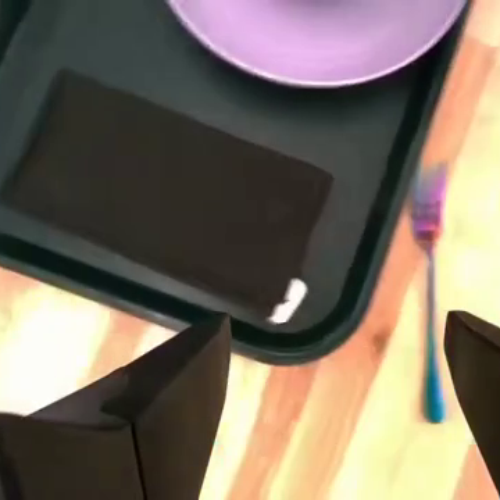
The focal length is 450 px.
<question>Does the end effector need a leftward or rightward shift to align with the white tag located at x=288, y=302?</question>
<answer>left</answer>
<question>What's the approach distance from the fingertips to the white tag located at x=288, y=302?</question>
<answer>21.2 centimetres</answer>
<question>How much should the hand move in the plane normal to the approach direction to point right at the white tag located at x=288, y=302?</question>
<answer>left by 2.2 centimetres / down by 9.4 centimetres</answer>
